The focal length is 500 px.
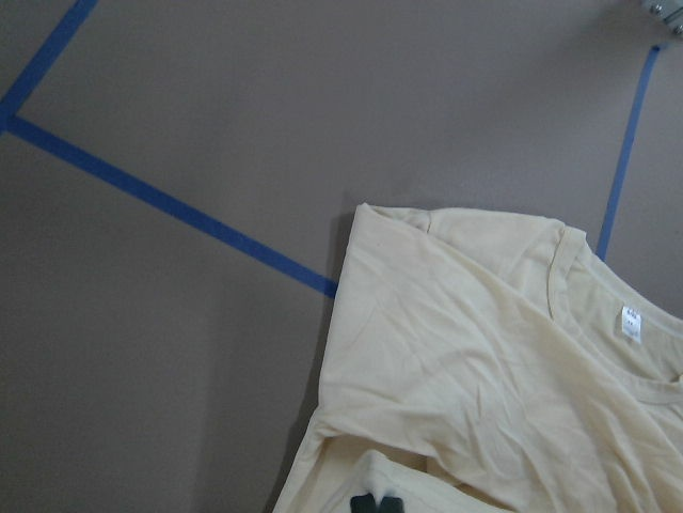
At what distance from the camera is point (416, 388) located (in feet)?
1.017

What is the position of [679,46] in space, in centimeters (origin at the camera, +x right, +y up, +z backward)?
(32.7, 20.6, -47.8)

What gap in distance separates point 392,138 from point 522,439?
227 millimetres

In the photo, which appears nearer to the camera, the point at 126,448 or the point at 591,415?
the point at 126,448

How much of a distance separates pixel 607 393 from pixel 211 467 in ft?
0.954

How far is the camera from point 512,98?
15.51 inches

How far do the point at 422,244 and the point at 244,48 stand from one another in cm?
17.3

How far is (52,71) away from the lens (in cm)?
28.0

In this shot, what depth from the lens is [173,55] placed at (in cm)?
30.6

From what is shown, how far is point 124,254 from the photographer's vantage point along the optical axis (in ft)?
0.903

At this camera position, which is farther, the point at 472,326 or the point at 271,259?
the point at 472,326

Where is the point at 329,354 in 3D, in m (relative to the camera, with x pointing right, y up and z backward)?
(-0.008, -0.057, -0.299)

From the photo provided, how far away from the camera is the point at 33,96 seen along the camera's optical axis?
27.4cm

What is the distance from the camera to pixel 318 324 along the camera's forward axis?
0.307 meters

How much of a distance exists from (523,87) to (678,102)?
0.182m

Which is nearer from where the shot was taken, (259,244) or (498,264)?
(259,244)

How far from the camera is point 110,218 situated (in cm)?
27.6

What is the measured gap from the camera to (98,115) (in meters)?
0.284

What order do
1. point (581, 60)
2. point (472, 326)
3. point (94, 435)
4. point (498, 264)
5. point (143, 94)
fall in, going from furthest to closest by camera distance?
point (581, 60) → point (498, 264) → point (472, 326) → point (143, 94) → point (94, 435)

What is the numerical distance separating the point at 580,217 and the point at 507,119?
98 millimetres

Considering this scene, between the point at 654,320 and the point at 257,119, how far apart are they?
0.352m

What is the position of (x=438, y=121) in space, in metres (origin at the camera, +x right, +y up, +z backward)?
(0.071, 0.102, -0.365)

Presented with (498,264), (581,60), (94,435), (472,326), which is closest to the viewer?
(94,435)
